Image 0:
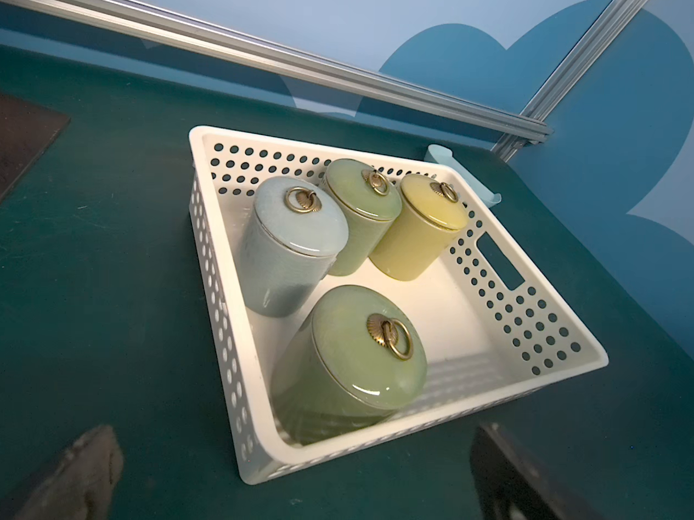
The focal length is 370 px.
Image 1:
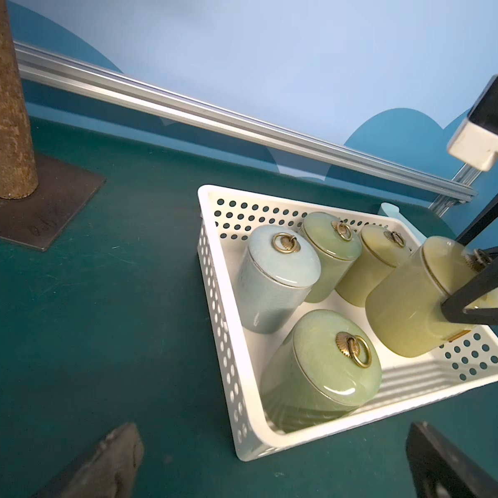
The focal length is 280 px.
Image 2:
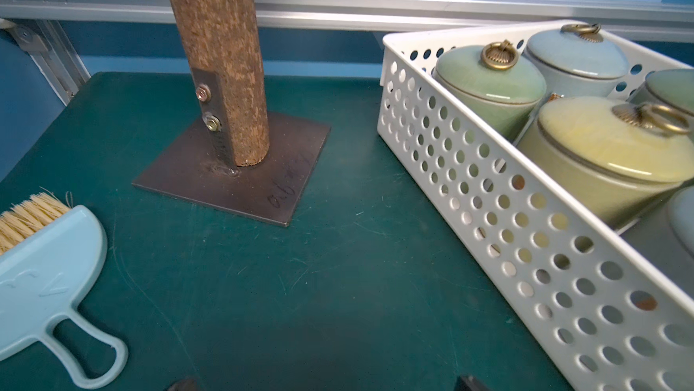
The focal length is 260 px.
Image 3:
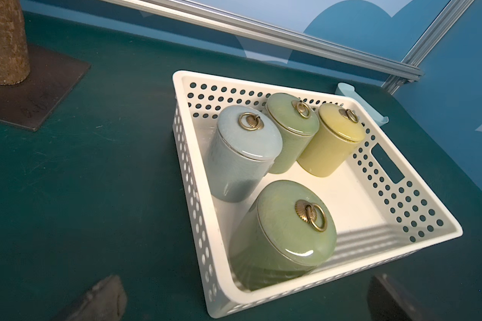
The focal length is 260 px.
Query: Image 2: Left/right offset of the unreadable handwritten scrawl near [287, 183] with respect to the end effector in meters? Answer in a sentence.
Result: The horizontal offset in the image from the tool tip to the unreadable handwritten scrawl near [287, 183] is 0.035 meters left.
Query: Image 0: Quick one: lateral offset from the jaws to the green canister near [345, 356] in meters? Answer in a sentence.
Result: The lateral move that lines the hand up with the green canister near [345, 356] is 0.027 meters right.
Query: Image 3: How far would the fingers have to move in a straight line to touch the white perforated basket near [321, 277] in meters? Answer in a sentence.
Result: The distance from the fingertips to the white perforated basket near [321, 277] is 0.134 meters.
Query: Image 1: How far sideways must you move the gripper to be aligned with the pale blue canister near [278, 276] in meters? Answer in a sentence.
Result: The left/right gap between the gripper fingers and the pale blue canister near [278, 276] measures 0.003 meters right.
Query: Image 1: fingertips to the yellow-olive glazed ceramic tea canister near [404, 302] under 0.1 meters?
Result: Nope.
